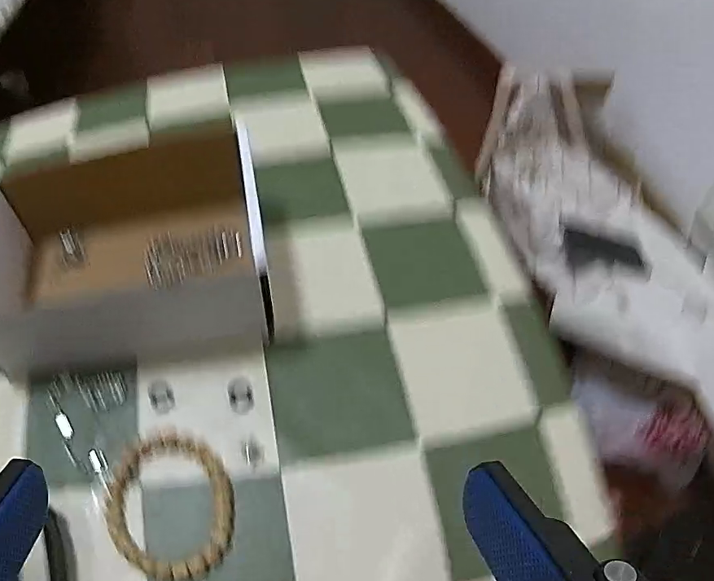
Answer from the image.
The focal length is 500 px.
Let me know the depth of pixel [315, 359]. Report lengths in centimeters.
About 27.8 centimeters from the camera.
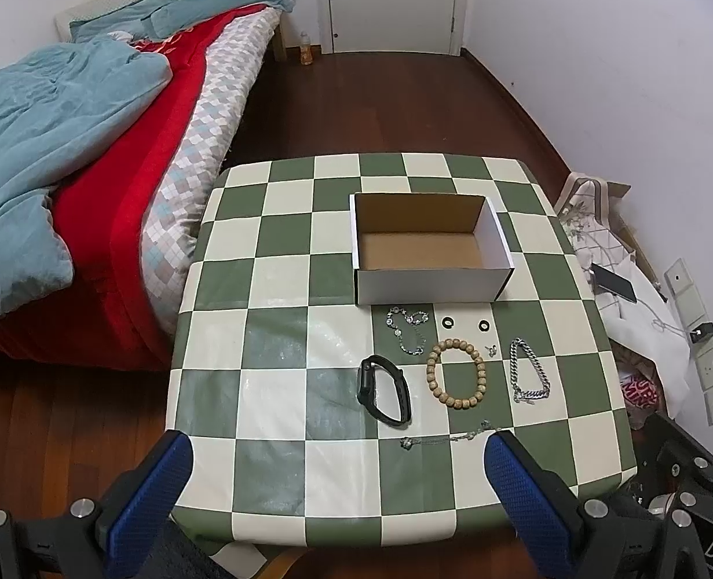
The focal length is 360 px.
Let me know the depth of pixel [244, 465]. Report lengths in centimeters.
About 30.9 centimeters from the camera.
